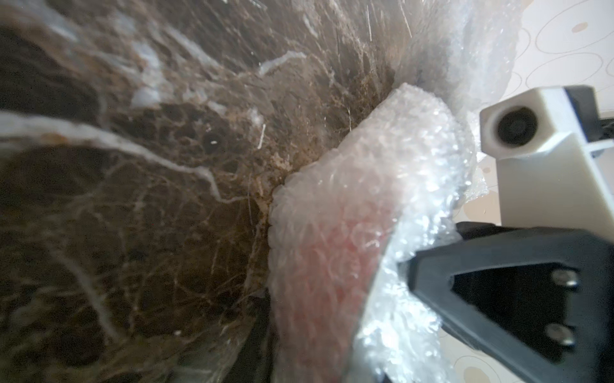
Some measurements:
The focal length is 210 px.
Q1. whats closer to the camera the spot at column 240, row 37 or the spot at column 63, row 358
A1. The spot at column 63, row 358, it seems.

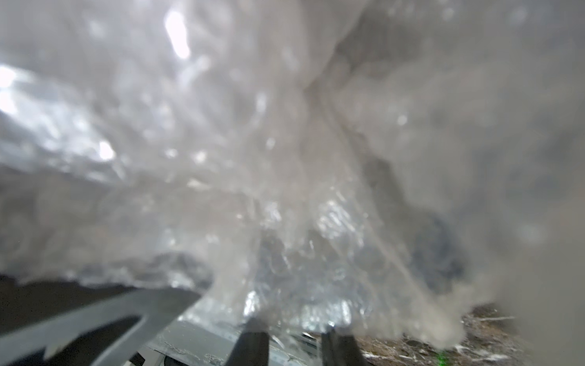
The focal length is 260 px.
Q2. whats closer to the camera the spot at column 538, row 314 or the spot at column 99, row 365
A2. The spot at column 99, row 365, it seems.

